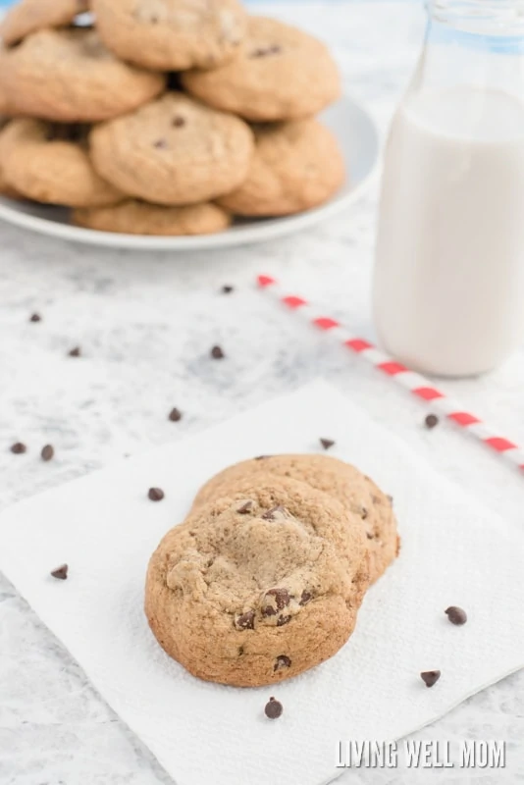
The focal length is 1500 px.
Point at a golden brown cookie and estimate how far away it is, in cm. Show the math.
Location: (257, 584)
Endpoints: (157, 639), (359, 529)
Size in pixels = sqrt((359 - 157)^2 + (639 - 529)^2) = 230 px
True size: about 7.3 cm
Depth = focal length * true size / size in pixels = 1500 * 7.3 / 230 = 47.6 cm
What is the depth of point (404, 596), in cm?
50.3
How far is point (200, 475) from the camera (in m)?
0.559
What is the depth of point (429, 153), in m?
0.563
